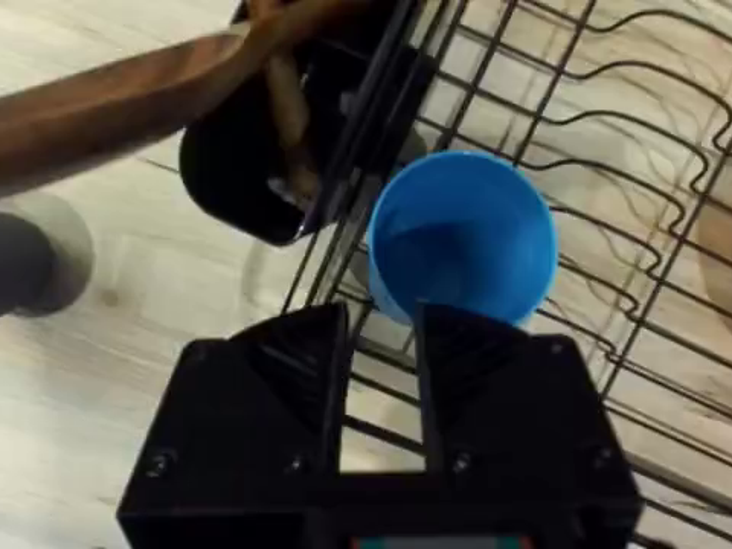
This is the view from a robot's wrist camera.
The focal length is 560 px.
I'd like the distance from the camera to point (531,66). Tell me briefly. Around 32.5 cm.
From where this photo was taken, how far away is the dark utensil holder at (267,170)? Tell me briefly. Around 26.6 cm.
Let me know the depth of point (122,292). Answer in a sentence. Its depth is about 33.7 cm.
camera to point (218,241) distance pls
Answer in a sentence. Its depth is about 33.5 cm.
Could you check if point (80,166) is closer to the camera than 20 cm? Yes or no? Yes
